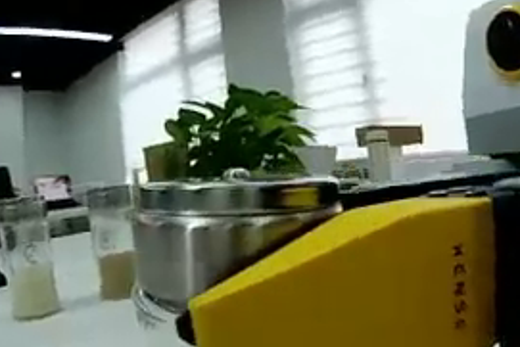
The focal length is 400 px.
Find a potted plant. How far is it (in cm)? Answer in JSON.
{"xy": [250, 131], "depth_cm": 93.7}
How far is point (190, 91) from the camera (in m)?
3.442
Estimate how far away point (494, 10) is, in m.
0.109
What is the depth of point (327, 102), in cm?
256.3
